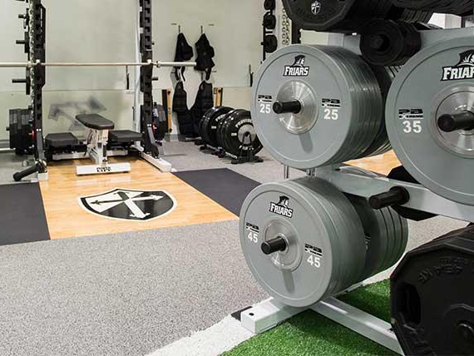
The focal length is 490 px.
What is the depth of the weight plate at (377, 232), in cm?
190.7
